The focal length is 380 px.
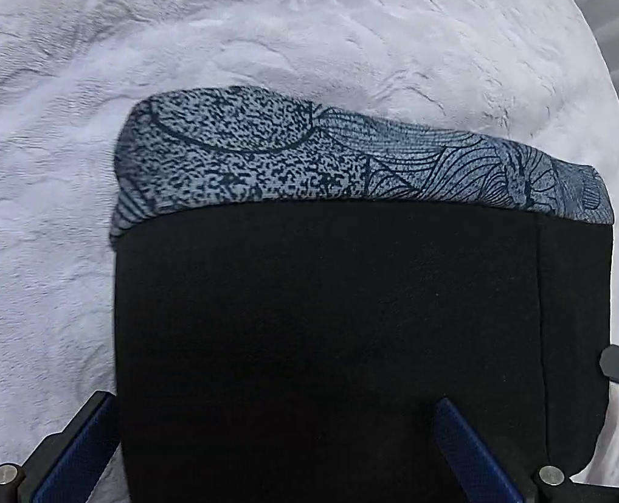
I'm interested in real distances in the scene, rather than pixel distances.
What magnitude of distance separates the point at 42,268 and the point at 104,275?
31mm

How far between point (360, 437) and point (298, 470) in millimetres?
25

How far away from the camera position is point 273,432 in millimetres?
113

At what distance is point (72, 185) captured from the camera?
14.8 cm

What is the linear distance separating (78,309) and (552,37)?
568 millimetres

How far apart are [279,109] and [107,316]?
11.9 centimetres

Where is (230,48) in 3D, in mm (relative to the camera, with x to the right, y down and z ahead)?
(-39, -109, 175)

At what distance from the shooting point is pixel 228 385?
0.370ft

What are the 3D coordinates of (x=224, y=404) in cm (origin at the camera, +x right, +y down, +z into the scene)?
(-2.7, 4.9, 11.1)

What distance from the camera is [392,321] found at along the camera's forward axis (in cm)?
13.7

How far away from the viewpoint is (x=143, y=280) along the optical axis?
0.113 m

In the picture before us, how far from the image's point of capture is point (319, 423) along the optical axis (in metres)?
0.119

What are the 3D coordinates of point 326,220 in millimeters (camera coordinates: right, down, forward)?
(6, -11, 137)

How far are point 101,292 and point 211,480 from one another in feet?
0.331

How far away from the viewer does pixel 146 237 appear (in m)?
0.117

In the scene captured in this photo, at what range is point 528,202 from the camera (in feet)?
0.618

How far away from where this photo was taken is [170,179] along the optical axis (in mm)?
120

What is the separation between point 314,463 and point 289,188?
97mm
